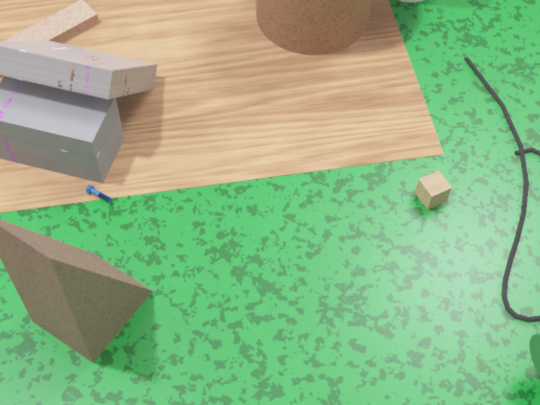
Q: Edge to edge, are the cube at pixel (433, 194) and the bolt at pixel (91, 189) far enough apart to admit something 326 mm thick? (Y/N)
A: N.
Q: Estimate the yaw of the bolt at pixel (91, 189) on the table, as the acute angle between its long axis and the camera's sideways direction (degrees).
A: 30
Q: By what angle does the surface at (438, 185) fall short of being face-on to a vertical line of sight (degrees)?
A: 0
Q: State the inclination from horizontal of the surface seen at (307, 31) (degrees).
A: 90
